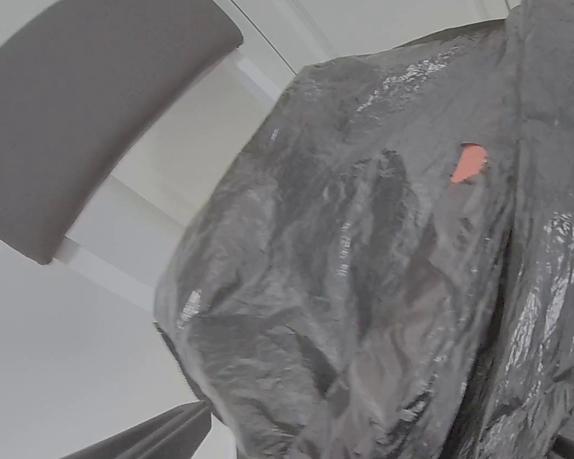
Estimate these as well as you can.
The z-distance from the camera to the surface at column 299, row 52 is 43.6 cm.
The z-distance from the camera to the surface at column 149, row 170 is 56.1 cm.
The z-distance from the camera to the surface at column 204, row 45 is 33.7 cm.
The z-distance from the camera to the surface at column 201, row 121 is 49.9 cm.
